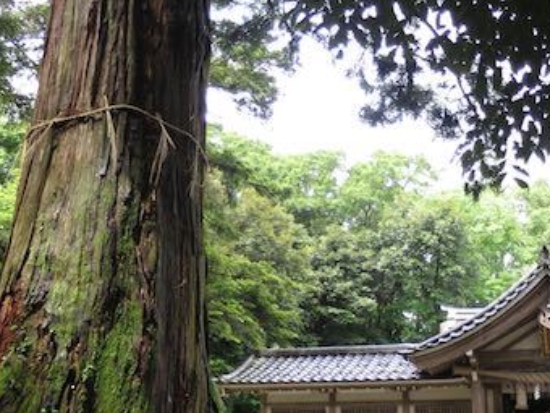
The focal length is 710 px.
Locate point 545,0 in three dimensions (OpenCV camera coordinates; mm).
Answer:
(1078, -812, 2841)

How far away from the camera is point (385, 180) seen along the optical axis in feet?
99.6

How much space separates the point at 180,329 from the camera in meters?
4.44

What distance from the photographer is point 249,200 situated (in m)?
20.2

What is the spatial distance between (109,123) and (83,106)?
10.4 inches

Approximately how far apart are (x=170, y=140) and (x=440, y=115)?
207 cm

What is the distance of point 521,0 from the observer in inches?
114

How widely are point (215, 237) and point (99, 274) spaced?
1058 centimetres

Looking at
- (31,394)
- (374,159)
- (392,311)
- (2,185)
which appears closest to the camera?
(31,394)

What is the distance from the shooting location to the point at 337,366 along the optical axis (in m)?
14.9

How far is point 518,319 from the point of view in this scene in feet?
39.5

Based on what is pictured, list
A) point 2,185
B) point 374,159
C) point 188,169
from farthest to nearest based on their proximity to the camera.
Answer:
point 374,159
point 2,185
point 188,169

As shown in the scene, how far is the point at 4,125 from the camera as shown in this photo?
55.7 feet

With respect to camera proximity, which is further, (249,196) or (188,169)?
(249,196)

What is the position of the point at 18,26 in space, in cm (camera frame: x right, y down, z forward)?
(-363, -253, 1036)

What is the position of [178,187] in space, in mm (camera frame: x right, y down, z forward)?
(-645, -124, 4797)

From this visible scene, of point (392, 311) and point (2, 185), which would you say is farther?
point (392, 311)

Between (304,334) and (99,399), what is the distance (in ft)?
67.7

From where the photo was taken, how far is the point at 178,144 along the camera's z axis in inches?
192

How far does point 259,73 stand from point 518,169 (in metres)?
12.6

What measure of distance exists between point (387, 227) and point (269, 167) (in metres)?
6.49

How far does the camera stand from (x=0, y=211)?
54.6 ft

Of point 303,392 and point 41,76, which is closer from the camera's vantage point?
point 41,76
